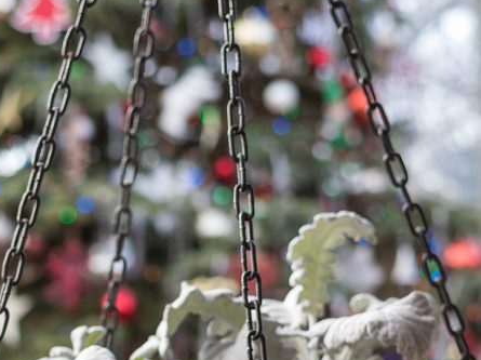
Looking through the camera, the green leaf located at (322, 255) is about 0.752 meters away.
